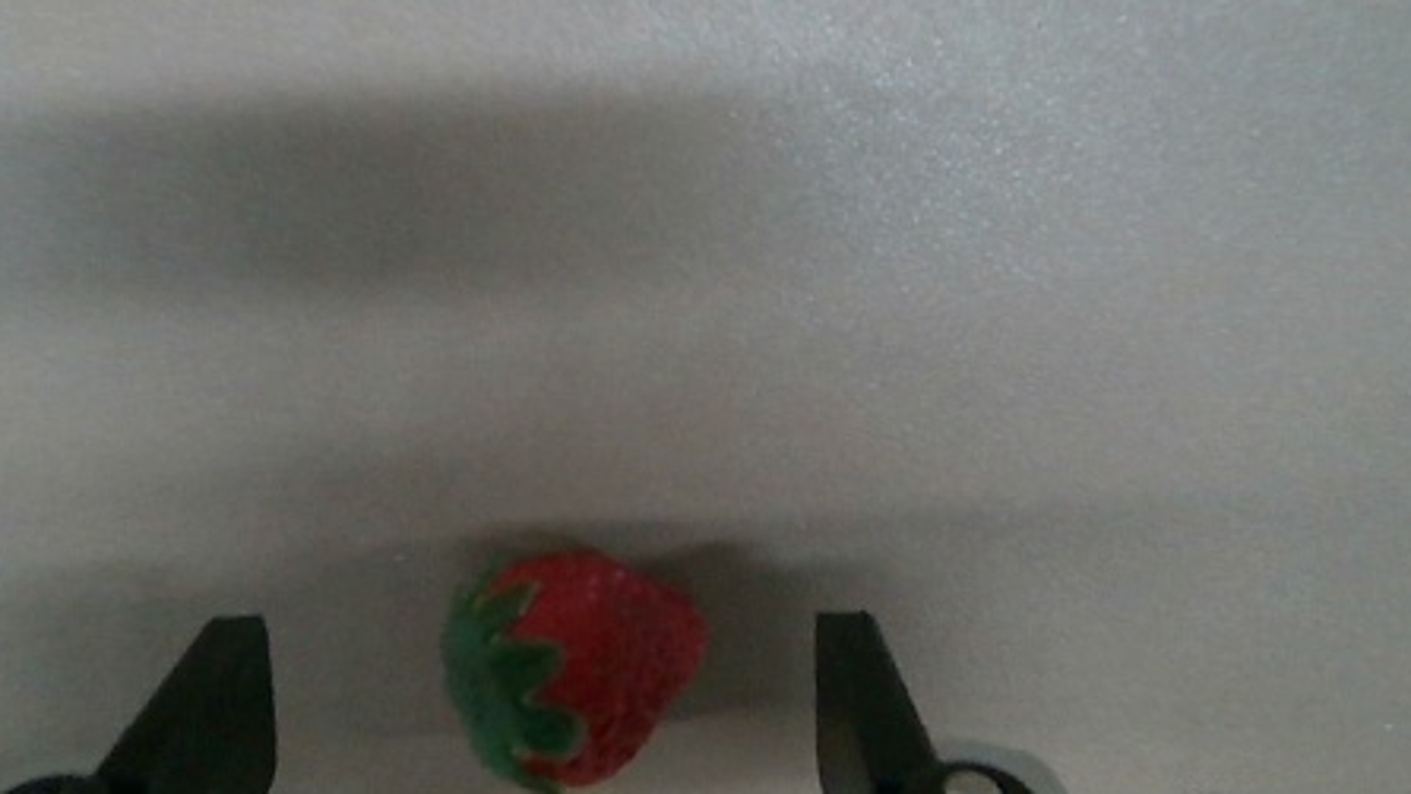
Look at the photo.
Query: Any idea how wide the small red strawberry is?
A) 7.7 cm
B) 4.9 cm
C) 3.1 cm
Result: C) 3.1 cm
